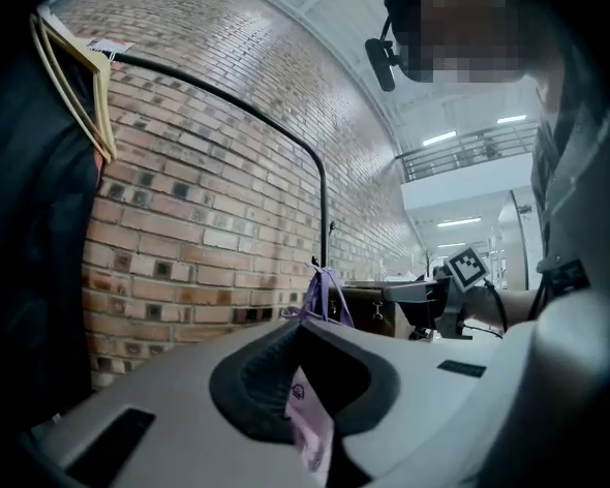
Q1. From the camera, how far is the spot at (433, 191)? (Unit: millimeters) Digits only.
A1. 2792

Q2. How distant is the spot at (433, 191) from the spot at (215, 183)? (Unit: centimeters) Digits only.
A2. 400.8

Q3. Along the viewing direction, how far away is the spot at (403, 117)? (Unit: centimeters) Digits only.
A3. 357.2

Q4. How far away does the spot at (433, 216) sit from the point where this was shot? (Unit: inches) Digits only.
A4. 135.7

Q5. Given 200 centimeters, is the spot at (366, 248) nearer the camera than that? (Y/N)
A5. Y

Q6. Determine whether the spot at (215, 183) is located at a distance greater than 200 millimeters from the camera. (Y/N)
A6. Y

